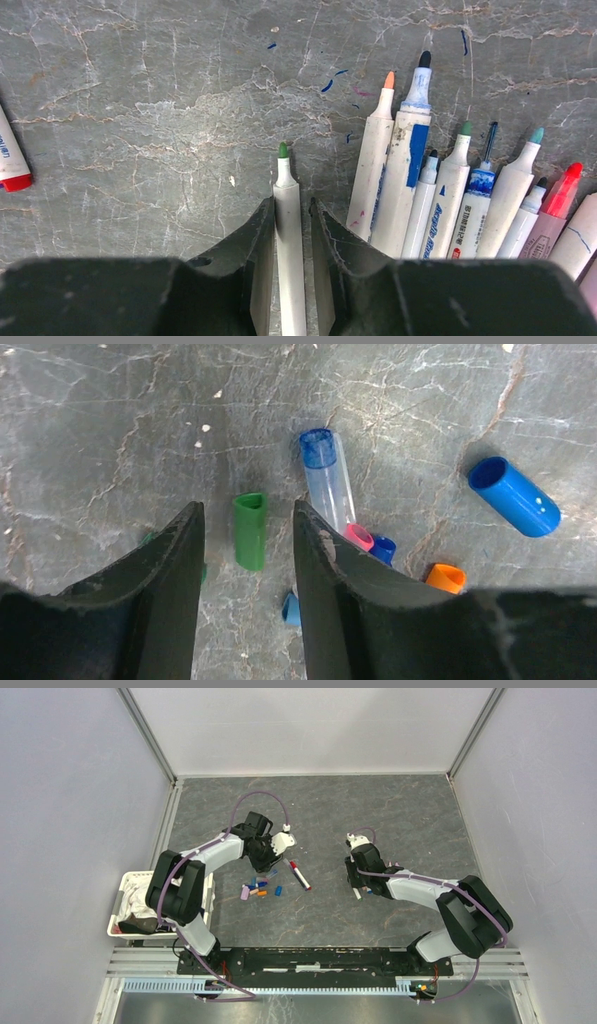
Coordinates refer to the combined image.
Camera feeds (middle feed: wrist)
The lateral offset of the green pen cap @ 251,530 from the gripper fingertips is 0.1 centimeters to the right.
In camera coordinates, the green pen cap @ 251,530 has a depth of 15.3 centimeters.
